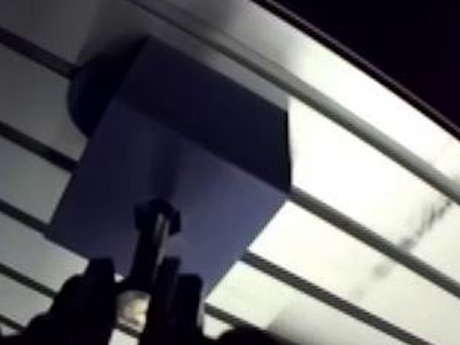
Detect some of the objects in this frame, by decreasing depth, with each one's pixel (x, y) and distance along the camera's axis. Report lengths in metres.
1. black plastic part: [92, 87], 0.249 m
2. black plastic part: [155, 220], 0.202 m
3. dark gray block: [162, 124], 0.194 m

